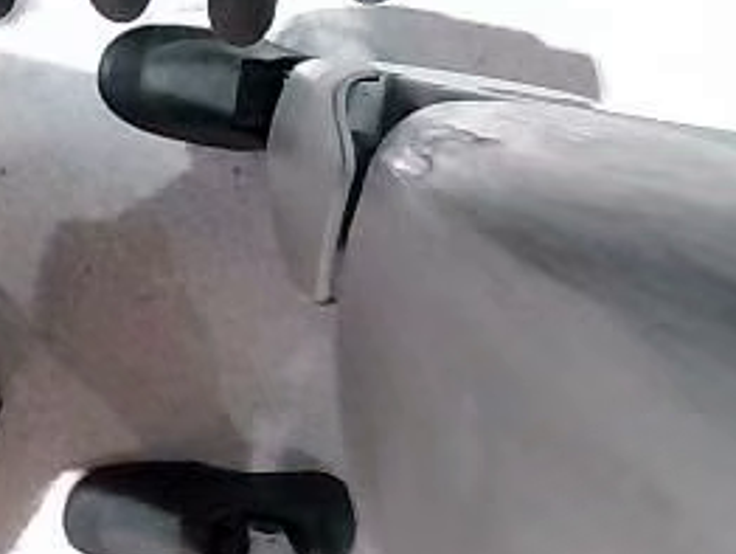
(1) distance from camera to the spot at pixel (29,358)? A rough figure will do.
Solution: 549 mm
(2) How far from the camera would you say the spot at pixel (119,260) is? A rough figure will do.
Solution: 546 mm
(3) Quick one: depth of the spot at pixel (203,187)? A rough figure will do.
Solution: 547 mm
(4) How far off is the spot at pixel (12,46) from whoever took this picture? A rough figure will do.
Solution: 506 mm
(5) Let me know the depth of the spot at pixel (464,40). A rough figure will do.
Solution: 591 mm
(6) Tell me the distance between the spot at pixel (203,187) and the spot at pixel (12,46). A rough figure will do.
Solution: 148 mm
